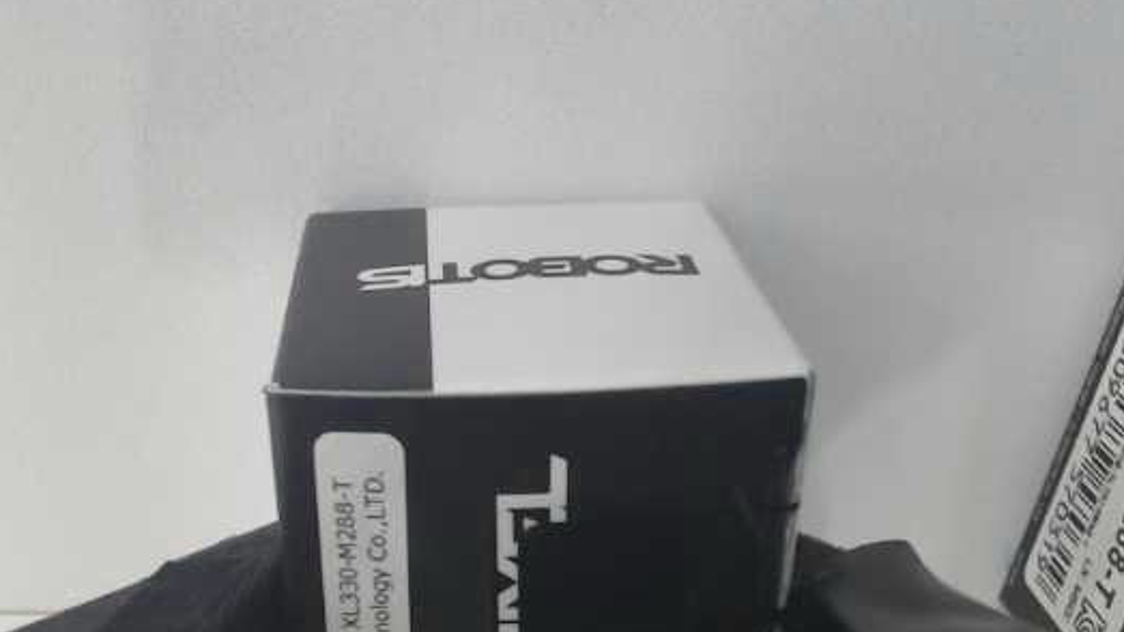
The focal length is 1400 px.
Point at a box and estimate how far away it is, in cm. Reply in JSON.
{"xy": [536, 407], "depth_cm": 11.7}
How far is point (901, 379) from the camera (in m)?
0.179
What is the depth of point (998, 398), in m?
0.180
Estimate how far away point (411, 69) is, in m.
0.158
